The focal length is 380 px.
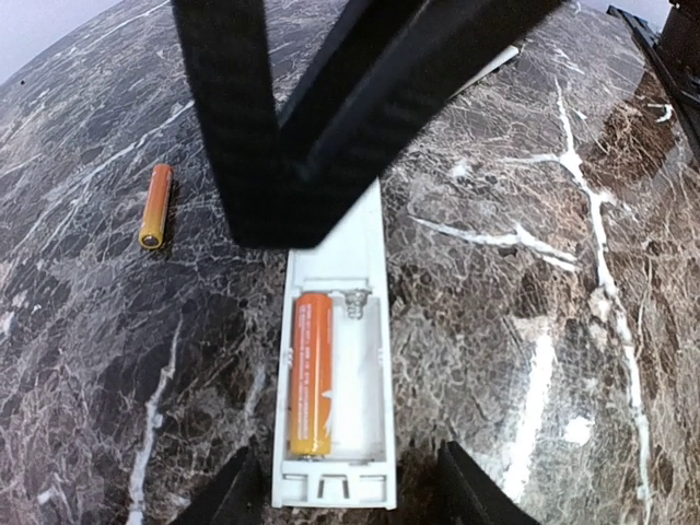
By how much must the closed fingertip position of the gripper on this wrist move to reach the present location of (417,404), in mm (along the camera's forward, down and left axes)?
(16, -11, -21)

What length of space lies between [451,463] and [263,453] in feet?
0.179

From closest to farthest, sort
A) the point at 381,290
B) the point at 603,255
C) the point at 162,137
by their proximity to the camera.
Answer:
the point at 381,290
the point at 603,255
the point at 162,137

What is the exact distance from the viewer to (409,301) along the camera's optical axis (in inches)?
5.02

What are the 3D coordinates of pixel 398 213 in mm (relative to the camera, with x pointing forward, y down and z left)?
(149, -20, -23)

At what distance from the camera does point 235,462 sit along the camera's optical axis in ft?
0.266

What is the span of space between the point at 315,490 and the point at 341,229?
0.250 ft

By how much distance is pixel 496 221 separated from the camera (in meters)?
0.146

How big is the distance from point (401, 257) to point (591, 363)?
3.21 inches

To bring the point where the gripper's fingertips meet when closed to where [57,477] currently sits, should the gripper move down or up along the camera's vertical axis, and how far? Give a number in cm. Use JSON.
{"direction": "down", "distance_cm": 2.1}

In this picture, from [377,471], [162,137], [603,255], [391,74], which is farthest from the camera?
[162,137]

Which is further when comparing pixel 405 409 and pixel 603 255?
pixel 603 255

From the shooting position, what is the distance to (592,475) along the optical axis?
8.9 centimetres

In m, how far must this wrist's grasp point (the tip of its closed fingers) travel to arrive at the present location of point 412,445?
0.021

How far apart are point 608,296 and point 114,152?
0.842 feet

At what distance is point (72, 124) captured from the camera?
0.680ft

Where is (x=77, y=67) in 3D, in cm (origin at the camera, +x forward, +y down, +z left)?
(27.0, -19.3, 25.8)

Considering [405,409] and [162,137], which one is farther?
[162,137]

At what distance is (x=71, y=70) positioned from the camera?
269 millimetres

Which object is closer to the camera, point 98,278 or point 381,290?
point 381,290

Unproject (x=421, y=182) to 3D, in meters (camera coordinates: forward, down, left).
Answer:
(0.158, -0.036, -0.035)

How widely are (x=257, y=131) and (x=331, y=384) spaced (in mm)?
68

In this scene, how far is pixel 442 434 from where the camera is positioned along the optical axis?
102mm

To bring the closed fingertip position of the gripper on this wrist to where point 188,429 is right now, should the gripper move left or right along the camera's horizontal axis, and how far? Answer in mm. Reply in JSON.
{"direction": "left", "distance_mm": 51}

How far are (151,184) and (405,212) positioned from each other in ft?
0.367

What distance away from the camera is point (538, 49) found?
0.803 ft

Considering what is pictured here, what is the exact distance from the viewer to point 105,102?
21.8 centimetres
